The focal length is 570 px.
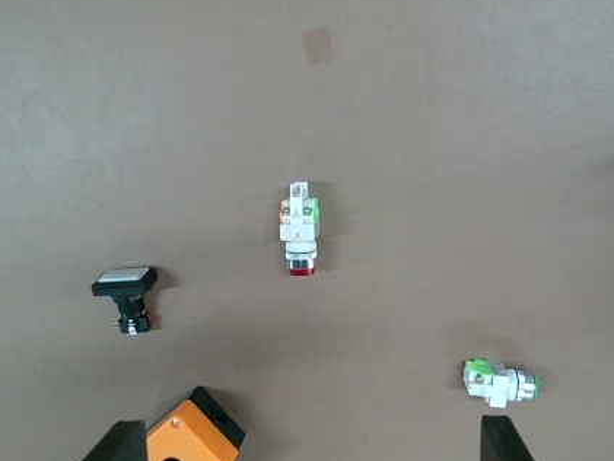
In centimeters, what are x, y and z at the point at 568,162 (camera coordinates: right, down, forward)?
(23.3, -6.0, 48.5)

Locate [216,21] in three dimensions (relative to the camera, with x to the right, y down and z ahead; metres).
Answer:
(-0.080, -0.187, 0.508)

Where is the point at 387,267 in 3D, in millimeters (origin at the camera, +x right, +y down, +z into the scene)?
(75, 35, 526)

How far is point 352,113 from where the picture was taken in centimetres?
50.5

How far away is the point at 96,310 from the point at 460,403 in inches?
14.43

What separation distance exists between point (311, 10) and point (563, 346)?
1.263 feet

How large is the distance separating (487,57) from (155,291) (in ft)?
1.243

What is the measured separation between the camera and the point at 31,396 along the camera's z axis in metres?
0.602

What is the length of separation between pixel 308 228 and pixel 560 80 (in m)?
0.255

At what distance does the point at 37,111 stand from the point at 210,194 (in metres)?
0.181

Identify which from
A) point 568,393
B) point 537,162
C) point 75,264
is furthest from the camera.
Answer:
point 75,264

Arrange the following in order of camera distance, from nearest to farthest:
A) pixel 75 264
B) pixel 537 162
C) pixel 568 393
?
pixel 537 162
pixel 568 393
pixel 75 264

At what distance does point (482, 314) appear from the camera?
0.520m

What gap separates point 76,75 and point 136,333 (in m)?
0.247

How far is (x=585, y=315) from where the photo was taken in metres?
0.506

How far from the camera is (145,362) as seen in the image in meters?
0.578

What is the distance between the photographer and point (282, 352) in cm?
55.5

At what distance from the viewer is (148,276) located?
0.542m

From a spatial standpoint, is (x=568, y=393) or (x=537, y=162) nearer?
(x=537, y=162)

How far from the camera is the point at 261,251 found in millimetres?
540

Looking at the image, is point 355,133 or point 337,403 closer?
point 355,133

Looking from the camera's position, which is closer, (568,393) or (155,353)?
(568,393)

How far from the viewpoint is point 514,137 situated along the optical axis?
19.20 inches
